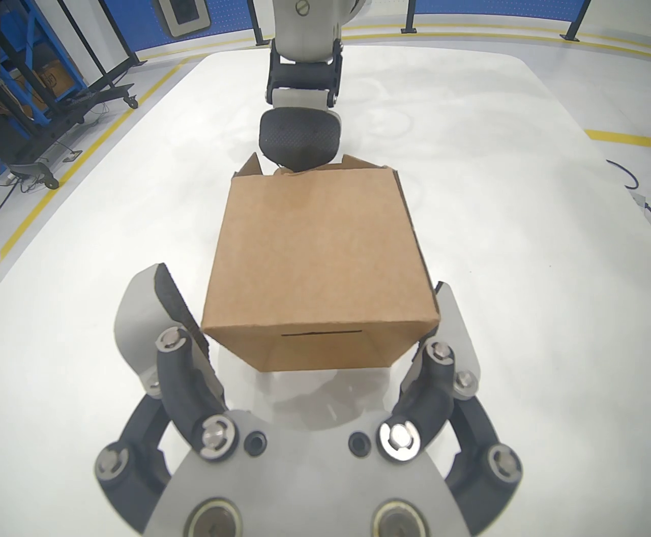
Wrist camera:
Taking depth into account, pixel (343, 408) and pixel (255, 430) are 3.6 in apart.
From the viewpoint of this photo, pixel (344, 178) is 4.5 in away.
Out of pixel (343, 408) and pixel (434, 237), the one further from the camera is pixel (434, 237).
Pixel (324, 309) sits 3.2 in from the camera.
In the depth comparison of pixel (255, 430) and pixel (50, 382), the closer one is pixel (255, 430).
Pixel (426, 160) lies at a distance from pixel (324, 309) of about 9.4 in.
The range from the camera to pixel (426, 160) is 9.7 in.
